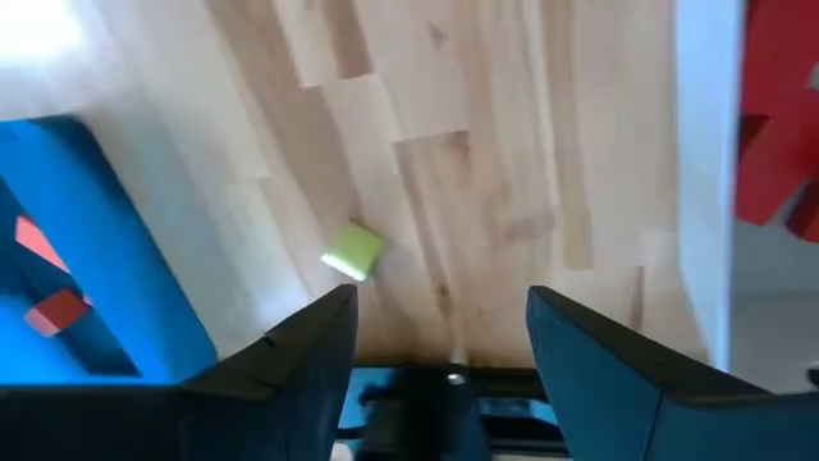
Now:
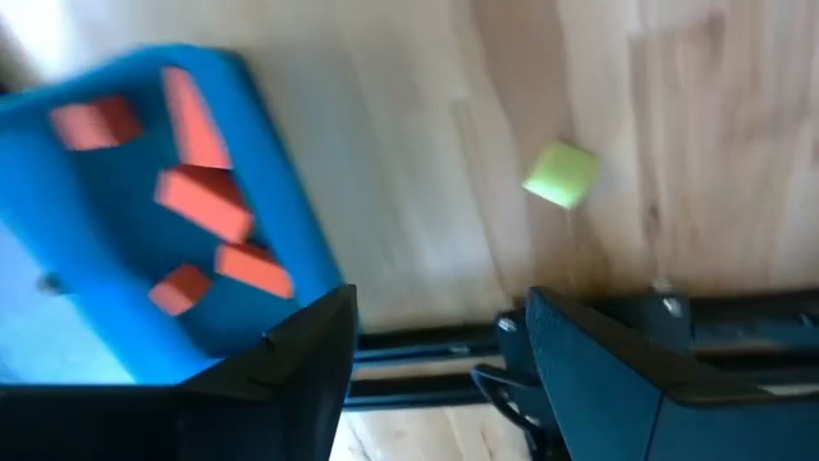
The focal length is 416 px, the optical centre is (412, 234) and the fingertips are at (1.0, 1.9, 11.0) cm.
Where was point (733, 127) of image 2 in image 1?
[495, 228]
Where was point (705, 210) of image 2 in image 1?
[487, 293]
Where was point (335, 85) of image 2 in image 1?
[163, 155]
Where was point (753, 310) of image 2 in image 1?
[531, 386]
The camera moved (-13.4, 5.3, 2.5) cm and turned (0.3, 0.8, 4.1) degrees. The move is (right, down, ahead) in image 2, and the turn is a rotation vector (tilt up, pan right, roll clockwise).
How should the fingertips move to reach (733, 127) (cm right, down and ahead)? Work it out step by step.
In image 1: (495, 228)
Lens distortion: small
With the camera's turn undone = (495, 228) rotated by (-0.3, -0.8, -4.1) degrees = (488, 224)
Shift in x = 488 - 733 = -245 px
Pixels from centre = 488 - 412 = 76 px
Depth = (focal length · move right - pixels from centre · move ahead) / shift = (416 · (-13.4) - 76 · 2.5) / (-245) = (-5574.4 - 190) / (-245) = -5764.4 / (-245) = 23.5 cm
Right of the camera ≈ 18.4 cm
Down from the camera ≈ -6.1 cm
From the fingertips = (right, down, depth) - fingertips = (18.4, -6.1, 23.5) - (1.0, 1.9, 11.0) = (17.4, -8.0, 12.5) cm
Between the fingers? no
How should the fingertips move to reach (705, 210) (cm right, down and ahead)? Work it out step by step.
In image 1: (487, 293)
Lens distortion: small
With the camera's turn undone = (487, 293) rotated by (-0.3, -0.8, -4.1) degrees = (485, 290)
Shift in x = 485 - 705 = -220 px
Pixels from centre = 485 - 412 = 73 px
Depth = (focal length · move right - pixels from centre · move ahead) / shift = (416 · (-13.4) - 73 · 2.5) / (-220) = (-5574.4 - 182.5) / (-220) = -5756.9 / (-220) = 26.2 cm
Right of the camera ≈ 18.8 cm
Down from the camera ≈ -1.5 cm
From the fingertips = (right, down, depth) - fingertips = (18.8, -1.5, 26.2) - (1.0, 1.9, 11.0) = (17.8, -3.4, 15.2) cm
Between the fingers? no
